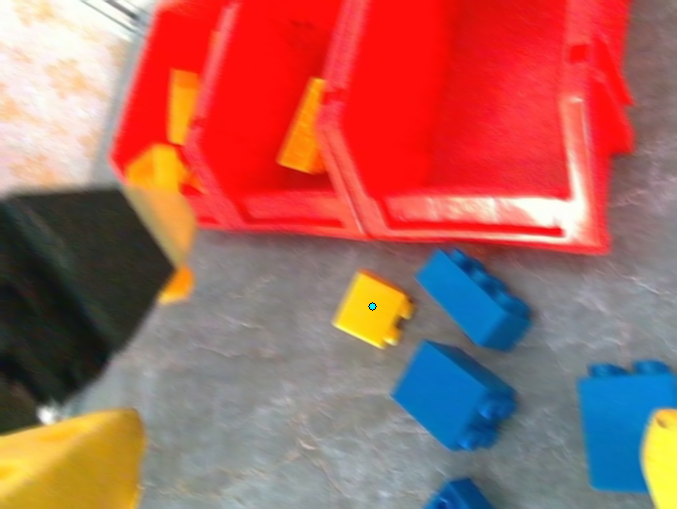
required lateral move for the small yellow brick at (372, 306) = Left
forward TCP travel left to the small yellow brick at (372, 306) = 6in
